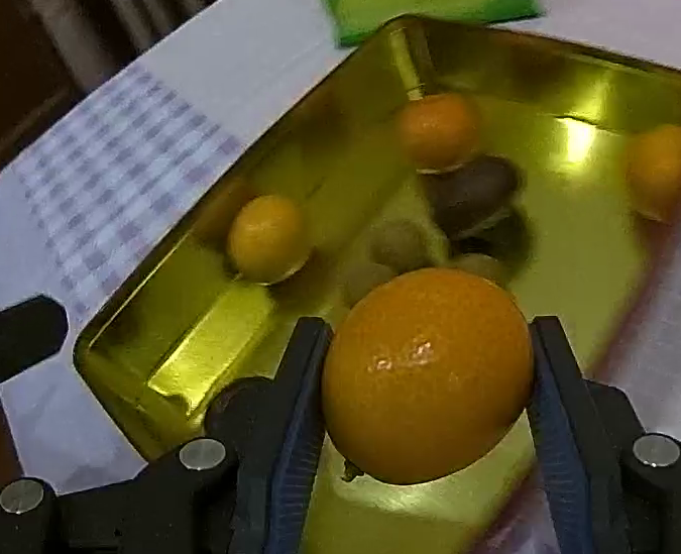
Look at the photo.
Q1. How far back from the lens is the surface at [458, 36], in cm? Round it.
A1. 28 centimetres

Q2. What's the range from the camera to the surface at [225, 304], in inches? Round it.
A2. 11 inches

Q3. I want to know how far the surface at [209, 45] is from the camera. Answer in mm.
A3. 448 millimetres

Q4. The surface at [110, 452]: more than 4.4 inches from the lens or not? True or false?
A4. True

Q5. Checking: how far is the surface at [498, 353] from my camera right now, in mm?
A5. 100 millimetres

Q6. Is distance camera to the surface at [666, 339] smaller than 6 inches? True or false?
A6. False

